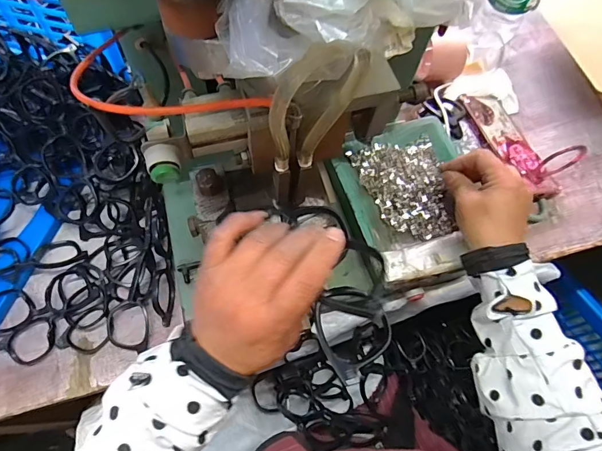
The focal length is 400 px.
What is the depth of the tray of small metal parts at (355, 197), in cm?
46.7
